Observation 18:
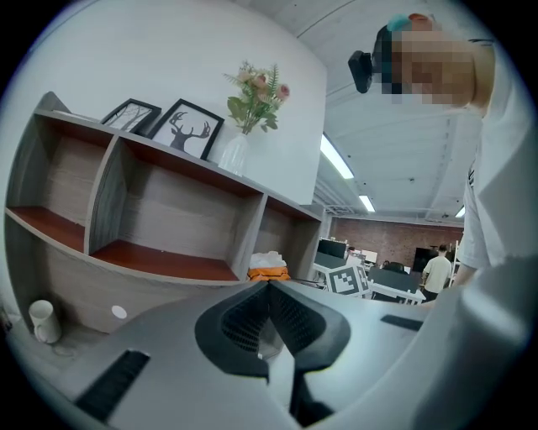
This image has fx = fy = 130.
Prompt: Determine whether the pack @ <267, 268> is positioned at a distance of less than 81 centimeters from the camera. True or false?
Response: True

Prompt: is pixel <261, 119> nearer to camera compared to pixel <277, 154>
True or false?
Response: True

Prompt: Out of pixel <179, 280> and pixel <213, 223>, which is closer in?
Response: pixel <179, 280>

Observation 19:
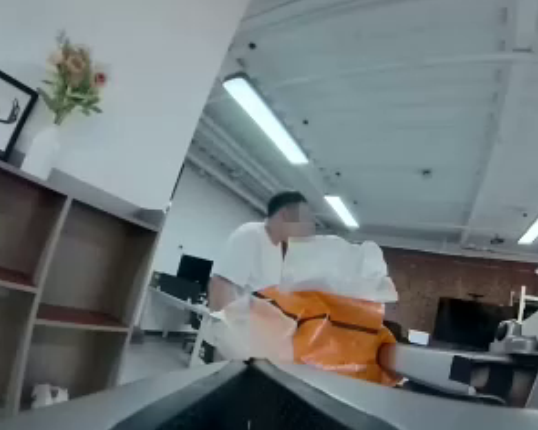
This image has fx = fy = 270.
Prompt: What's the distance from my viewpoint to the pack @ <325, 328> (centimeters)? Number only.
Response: 18.7

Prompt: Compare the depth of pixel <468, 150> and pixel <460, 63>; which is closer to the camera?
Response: pixel <460, 63>

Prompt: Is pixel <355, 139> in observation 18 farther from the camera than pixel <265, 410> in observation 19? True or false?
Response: True

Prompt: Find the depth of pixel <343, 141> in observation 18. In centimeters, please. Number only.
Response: 182.8

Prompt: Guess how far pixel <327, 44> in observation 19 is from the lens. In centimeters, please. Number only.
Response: 185.4

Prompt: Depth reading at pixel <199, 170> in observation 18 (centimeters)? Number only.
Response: 22.8

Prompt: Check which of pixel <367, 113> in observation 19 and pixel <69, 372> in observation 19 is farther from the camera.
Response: pixel <367, 113> in observation 19

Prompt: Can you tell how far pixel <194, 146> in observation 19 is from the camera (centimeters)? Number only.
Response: 396.1

